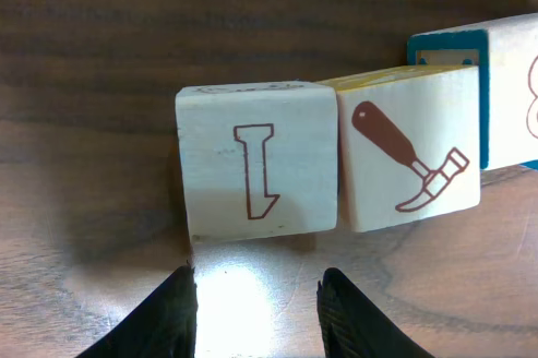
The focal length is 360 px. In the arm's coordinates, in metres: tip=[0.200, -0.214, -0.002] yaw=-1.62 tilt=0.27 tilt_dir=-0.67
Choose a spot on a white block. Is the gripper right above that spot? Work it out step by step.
White block: pixel (537, 51)
Spot straight below the gripper: (247, 264)
Offset right in the image ~ 0.055 m
Offset up in the image ~ 0.061 m
Image right, in the arm's axes = (cos(yaw), sin(yaw)) = (cos(-1.62), sin(-1.62)) = (-0.049, -0.999)
Image up, in the arm's axes = (-sin(yaw), cos(yaw)) = (0.999, -0.049)
Move = offset right * image right + offset up * image up = 0.055 * (-0.049, -0.999) + 0.061 * (0.999, -0.049) = (0.058, -0.058) m
Target = tip + move = (0.200, -0.214) + (0.058, -0.058) = (0.258, -0.272) m
Length of the move = sqrt(0.058**2 + (-0.058)**2) = 0.082 m
Lined up (within 0.02 m)? 0.082 >= 0.02, so no
